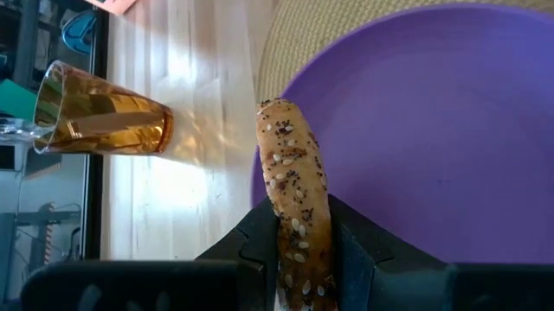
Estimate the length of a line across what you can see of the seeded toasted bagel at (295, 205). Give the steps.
Real span ≈ 1.7 cm
Endpoints: (273, 208), (327, 201)
Span in pixels = √((327 − 273)² + (208 − 201)²) = 54 px
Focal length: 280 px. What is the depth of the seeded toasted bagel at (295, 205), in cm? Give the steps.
Distance from the camera = focal length × real span ÷ span in pixels = 280 × 1.7 ÷ 54 = 8.8 cm
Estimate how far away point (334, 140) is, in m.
0.19
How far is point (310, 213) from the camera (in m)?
0.09
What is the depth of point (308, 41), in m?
0.22
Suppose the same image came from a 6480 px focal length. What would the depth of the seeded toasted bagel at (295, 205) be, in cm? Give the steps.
Distance from the camera = focal length × real span ÷ span in pixels = 6480 × 1.7 ÷ 54 = 204.0 cm
